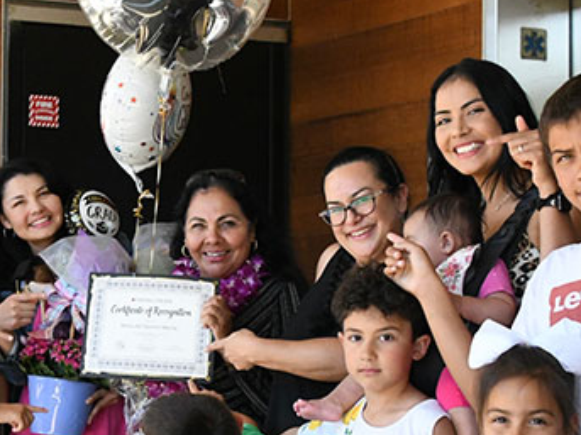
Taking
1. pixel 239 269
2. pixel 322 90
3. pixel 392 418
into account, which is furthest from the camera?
pixel 322 90

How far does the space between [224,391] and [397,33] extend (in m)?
2.01

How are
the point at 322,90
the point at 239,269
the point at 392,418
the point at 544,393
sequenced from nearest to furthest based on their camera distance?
1. the point at 544,393
2. the point at 392,418
3. the point at 239,269
4. the point at 322,90

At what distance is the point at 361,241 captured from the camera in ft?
8.65

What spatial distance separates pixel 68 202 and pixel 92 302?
1.83ft

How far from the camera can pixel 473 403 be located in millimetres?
2166

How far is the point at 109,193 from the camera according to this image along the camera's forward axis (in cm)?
476

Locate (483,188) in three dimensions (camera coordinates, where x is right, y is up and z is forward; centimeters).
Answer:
(38, 6, 253)

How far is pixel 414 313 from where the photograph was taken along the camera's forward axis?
2.38m

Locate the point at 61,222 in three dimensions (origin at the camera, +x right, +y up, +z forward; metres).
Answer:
(-0.62, -0.01, 3.39)

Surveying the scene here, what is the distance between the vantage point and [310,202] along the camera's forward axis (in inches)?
197

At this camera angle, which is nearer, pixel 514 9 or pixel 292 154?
pixel 514 9

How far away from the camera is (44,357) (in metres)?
3.09

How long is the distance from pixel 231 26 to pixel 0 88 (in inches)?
61.2

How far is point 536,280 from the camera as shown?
2.13m

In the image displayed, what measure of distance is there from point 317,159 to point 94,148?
2.92 feet

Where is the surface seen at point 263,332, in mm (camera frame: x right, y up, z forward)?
(-63, -267, 2932)

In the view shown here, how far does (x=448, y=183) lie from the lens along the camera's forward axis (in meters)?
2.63

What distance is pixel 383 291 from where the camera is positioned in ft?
7.82

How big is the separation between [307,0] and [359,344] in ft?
9.62

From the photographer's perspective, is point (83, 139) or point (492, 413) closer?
point (492, 413)

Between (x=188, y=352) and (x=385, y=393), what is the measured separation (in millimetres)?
625
